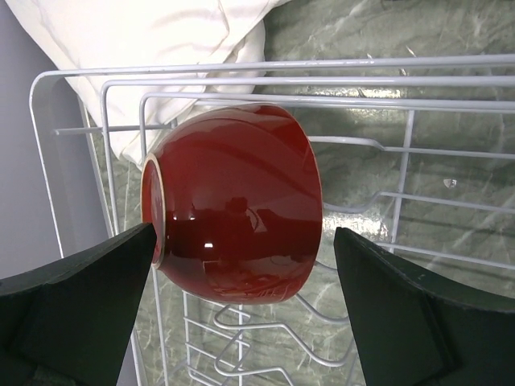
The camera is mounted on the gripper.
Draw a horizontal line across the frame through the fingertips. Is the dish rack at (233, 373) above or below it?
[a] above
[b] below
b
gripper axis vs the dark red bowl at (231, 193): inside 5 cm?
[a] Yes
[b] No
a
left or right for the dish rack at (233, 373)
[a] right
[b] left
b
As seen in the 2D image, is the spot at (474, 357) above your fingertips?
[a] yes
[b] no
b
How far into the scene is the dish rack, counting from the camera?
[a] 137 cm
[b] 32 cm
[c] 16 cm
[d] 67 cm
b
